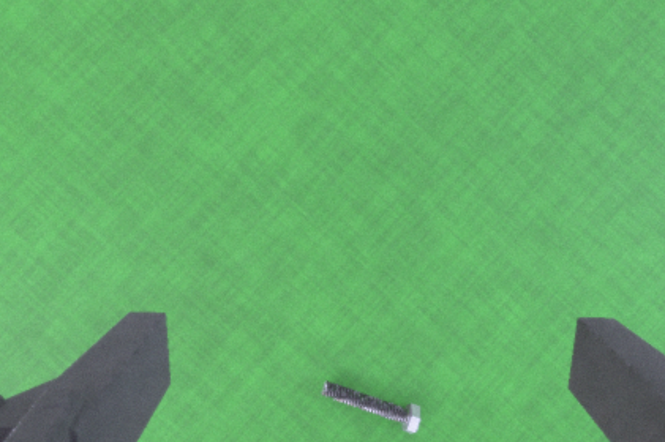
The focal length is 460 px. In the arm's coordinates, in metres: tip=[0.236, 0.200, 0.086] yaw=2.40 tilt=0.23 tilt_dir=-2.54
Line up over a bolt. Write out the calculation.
Bolt: at (375, 406)
Spot straight below the gripper: (350, 300)
Gap right in the image ≈ 0.009 m
Gap up in the image ≈ -0.038 m
Image right, in the arm's axes = (cos(yaw), sin(yaw)) = (cos(2.40), sin(2.40)) = (-0.737, 0.675)
Image up, in the arm's axes = (-sin(yaw), cos(yaw)) = (-0.675, -0.737)
Move = gap right × image right + gap up × image up = 0.009 × (-0.737, 0.675) + (-0.038) × (-0.675, -0.737) = (0.019, 0.034) m
New position = tip + move = (0.236, 0.200) + (0.019, 0.034) = (0.255, 0.234) m
Length of the move = √(0.019² + 0.034²) = 0.039 m
Lined up to begin with (within 0.02 m)? 0.039 ≥ 0.02, so no
